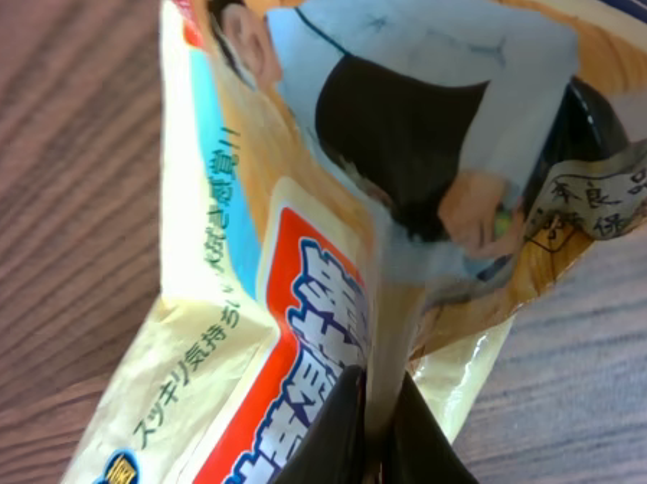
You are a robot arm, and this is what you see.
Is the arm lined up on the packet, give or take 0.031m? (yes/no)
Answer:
No
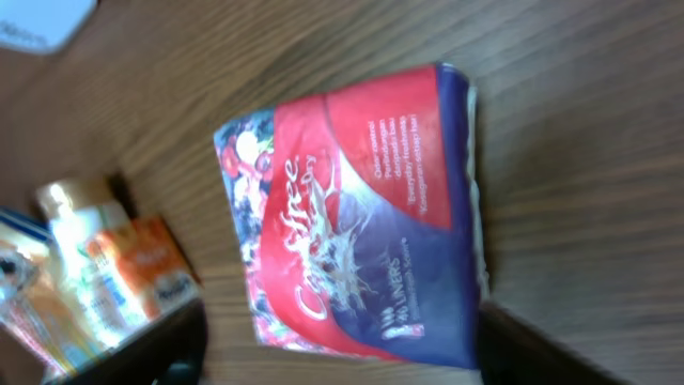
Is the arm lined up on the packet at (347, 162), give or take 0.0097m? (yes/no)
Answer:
No
